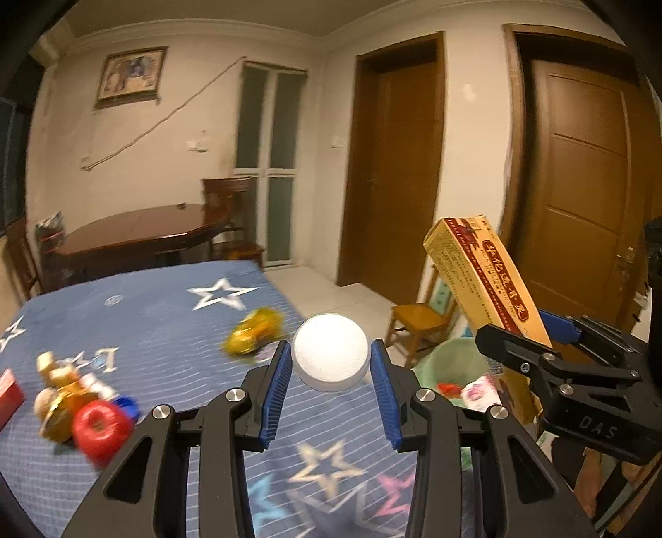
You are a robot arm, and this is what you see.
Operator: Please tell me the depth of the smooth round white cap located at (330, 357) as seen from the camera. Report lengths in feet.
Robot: 0.3 feet
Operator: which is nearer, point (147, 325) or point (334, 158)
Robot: point (147, 325)
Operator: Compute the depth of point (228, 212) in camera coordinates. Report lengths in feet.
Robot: 6.4 feet
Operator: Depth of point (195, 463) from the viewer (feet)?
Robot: 0.6 feet
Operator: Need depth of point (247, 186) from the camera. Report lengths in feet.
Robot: 6.3 feet
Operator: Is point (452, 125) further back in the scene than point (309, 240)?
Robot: no
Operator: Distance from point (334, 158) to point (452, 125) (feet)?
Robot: 3.8 feet
